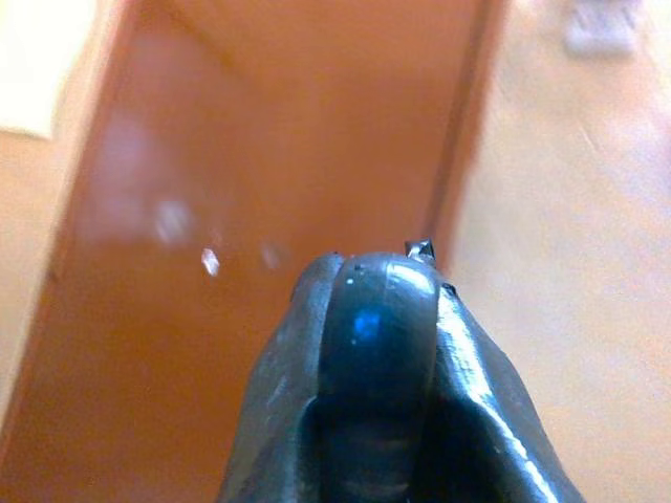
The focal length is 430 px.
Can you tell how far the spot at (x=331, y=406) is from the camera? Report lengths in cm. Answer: I'd estimate 5.7 cm.
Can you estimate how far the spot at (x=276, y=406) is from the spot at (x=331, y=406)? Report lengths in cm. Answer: The distance is about 0.8 cm.
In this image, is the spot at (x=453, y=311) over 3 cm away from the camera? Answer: Yes
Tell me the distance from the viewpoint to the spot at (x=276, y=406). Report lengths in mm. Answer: Its depth is about 60 mm.
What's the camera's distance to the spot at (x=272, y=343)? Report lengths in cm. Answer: Roughly 7.1 cm.
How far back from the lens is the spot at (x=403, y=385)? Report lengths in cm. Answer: Approximately 5.6 cm.
